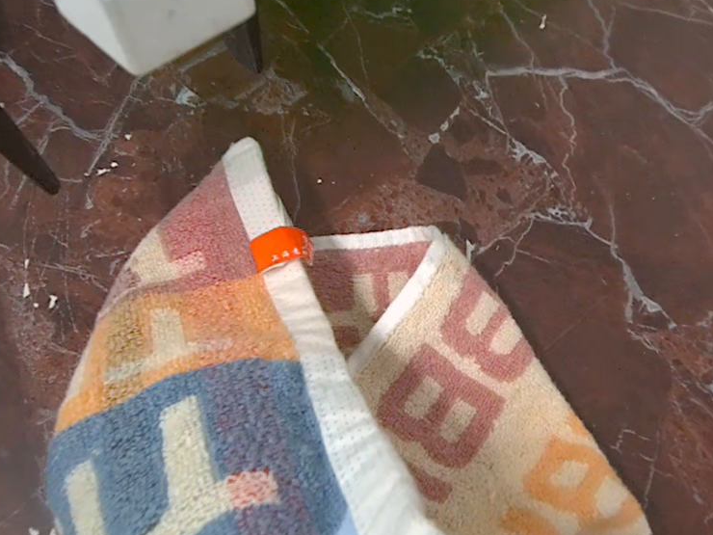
Please report the distance between the lens and pixel x=310, y=153. Report lengths in mm. Roughly is fine. Leave out the unit.
Answer:
317
Say the depth of pixel x=434, y=363. Report lengths in mm. Roughly is fine. Leave out the unit.
Answer:
255
Depth reading at pixel x=72, y=429, in mm? Roughly is fine. Leave out the unit.
Answer:
193
400 millimetres — is pixel x=143, y=248 closer than that to the camera? Return a boolean.
Answer:
true
How far back from the lens is pixel x=210, y=367, in mm? Roughly is fine. Leave out the unit.
Answer:
194
From the camera, how far is pixel x=568, y=478, in mm? Roughly is fine. Leave out the unit.
Answer:
231
